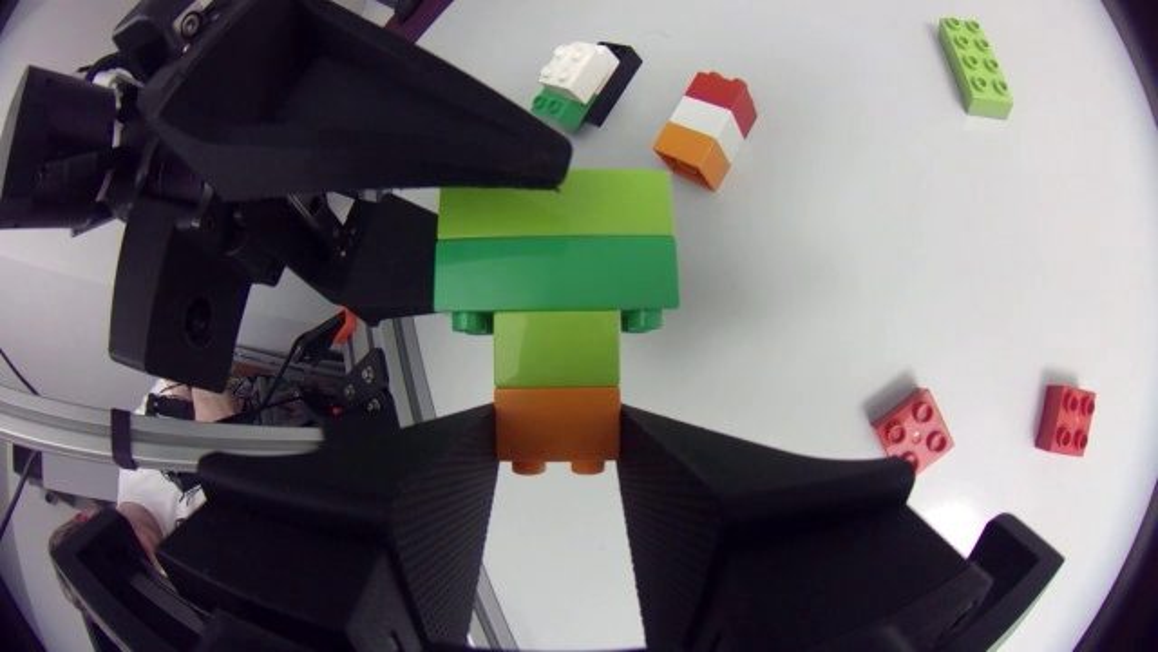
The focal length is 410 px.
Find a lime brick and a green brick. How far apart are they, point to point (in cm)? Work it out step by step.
Lime brick: pixel (556, 346), depth ≈ 10.1 cm
Green brick: pixel (608, 201), depth ≈ 10.4 cm
Difference in the image plane ≈ 3.9 cm
Depth difference = 10.4 - 10.1 = 0.3 cm
Distance = √(difference in the image plane² + depth difference²) = √(3.9² + 0.3²) = 3.9 cm
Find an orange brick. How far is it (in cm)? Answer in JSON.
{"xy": [556, 422], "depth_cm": 9.9}
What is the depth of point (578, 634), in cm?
21.4
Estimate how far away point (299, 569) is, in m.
0.029
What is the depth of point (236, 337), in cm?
11.2
